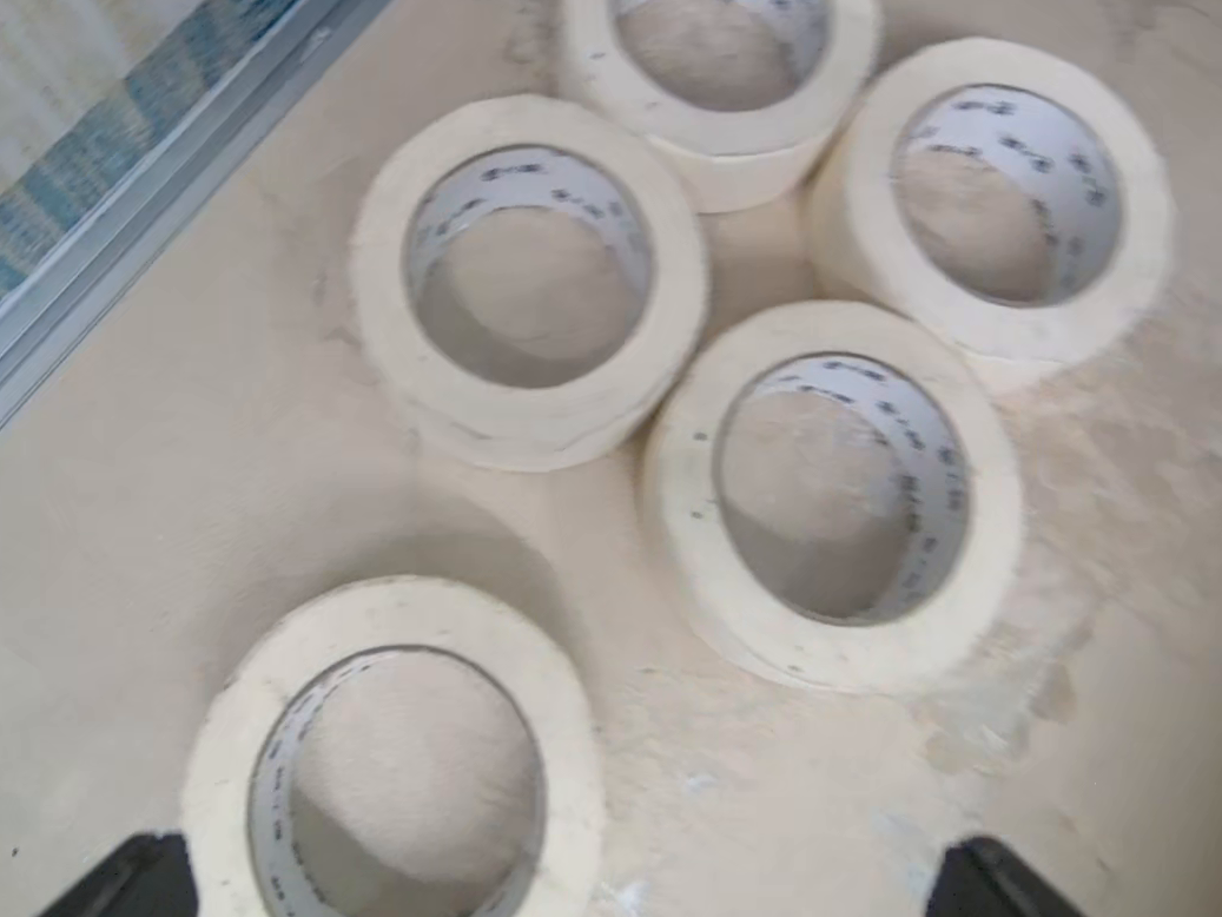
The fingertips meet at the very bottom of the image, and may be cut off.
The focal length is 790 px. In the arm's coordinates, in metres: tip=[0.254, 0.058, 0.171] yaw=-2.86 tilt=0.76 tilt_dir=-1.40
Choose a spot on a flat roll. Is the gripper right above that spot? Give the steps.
Flat roll: at (394, 596)
Spot straight below the gripper: (529, 764)
Offset right in the image ≈ -0.040 m
Offset up in the image ≈ 0.043 m
Image right, in the arm's axes = (cos(yaw), sin(yaw)) = (cos(-2.86), sin(-2.86)) = (-0.961, -0.278)
Image up, in the arm's axes = (-sin(yaw), cos(yaw)) = (0.278, -0.961)
Move = offset right × image right + offset up × image up = -0.040 × (-0.961, -0.278) + 0.043 × (0.278, -0.961) = (0.050, -0.030) m
Target = tip + move = (0.254, 0.058) + (0.050, -0.030) = (0.304, 0.028) m
Distance to move = √(0.050² + (-0.030)²) = 0.058 m
Lined up (within 0.02 m)? 0.058 ≥ 0.02, so no
